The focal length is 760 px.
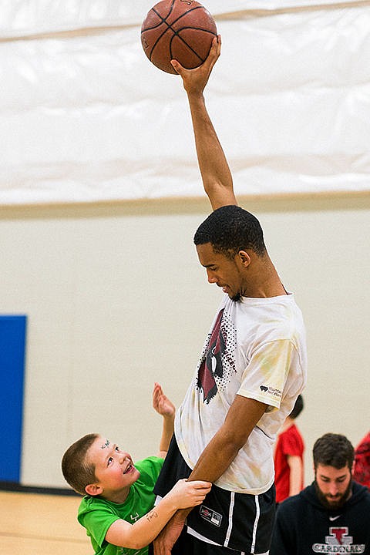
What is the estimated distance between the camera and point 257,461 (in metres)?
2.36

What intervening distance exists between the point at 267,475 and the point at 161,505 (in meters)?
0.35

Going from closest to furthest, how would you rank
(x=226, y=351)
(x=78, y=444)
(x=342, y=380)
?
(x=226, y=351) < (x=78, y=444) < (x=342, y=380)

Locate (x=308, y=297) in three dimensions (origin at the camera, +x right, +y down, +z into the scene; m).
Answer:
(1.06, 0.18, 6.49)

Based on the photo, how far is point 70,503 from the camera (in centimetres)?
656

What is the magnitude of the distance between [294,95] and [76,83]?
83.4 inches

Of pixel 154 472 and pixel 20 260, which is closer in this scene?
pixel 154 472

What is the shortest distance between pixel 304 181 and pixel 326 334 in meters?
1.33

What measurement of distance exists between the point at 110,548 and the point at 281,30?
5250 millimetres

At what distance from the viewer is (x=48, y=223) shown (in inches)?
287

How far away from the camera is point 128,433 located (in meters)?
6.87

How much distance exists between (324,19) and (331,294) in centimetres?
241

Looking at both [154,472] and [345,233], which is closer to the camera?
[154,472]

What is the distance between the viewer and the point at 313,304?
6469 millimetres

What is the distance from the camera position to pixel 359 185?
252 inches

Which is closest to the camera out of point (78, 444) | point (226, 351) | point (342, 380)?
point (226, 351)

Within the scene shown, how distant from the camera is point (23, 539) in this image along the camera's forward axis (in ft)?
17.7

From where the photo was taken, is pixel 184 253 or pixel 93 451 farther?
pixel 184 253

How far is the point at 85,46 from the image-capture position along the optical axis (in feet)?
23.9

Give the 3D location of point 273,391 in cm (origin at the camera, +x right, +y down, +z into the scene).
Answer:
(26, 34, 225)

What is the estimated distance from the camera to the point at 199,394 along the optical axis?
2.46 m

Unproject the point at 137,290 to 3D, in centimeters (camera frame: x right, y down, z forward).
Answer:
(-44, 12, 698)

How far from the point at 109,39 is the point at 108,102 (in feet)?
2.05
